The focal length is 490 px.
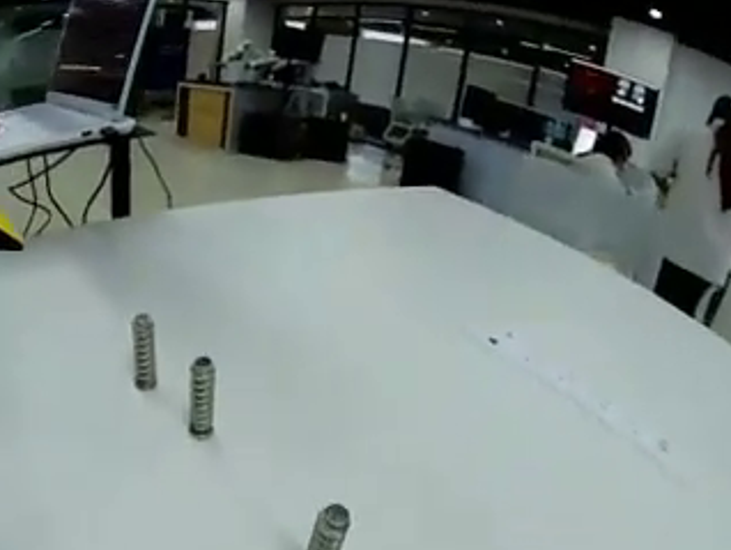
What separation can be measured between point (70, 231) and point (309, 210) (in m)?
0.387

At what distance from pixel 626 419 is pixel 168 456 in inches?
17.09

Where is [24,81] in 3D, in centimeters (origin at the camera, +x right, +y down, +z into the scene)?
(-371.4, -251.4, 437.6)

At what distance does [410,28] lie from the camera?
5686 mm

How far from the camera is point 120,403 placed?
0.303 meters

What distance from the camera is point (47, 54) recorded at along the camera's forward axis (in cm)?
445.7

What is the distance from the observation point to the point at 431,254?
737mm

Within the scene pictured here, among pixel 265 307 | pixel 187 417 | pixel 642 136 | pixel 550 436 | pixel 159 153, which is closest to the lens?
pixel 187 417

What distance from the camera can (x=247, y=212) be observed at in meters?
0.744

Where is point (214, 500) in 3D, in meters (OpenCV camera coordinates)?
(-0.084, 0.129, 0.248)

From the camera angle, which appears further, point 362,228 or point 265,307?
point 362,228

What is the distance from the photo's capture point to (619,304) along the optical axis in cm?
76.9

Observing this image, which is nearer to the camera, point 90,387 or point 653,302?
point 90,387

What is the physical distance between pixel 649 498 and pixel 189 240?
58.9cm

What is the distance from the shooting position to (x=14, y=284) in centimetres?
42.5

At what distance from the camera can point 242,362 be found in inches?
15.10

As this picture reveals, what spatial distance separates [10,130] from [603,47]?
6.043 m

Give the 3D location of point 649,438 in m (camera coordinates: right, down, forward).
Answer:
(0.299, 0.143, 0.418)

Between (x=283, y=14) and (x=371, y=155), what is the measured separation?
244.8 cm

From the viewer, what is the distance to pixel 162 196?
3242mm

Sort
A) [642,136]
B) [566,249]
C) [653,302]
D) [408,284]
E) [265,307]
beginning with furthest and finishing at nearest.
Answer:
1. [642,136]
2. [566,249]
3. [653,302]
4. [408,284]
5. [265,307]

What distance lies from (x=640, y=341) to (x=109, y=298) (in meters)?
0.701

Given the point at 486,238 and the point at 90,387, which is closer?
the point at 90,387
